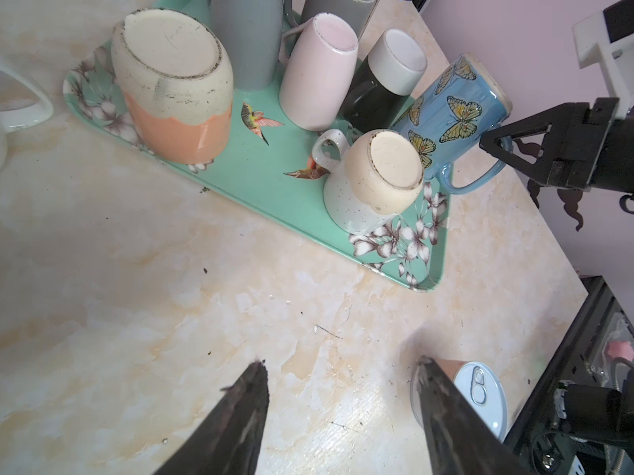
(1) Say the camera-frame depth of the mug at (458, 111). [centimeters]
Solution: 27.3 cm
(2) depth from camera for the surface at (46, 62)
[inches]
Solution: 10.7 in
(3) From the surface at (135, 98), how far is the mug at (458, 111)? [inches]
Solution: 11.9 in
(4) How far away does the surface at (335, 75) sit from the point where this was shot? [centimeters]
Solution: 28.3 cm
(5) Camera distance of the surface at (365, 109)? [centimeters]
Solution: 35.4 cm
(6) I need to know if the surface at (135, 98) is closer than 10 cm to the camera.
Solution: no
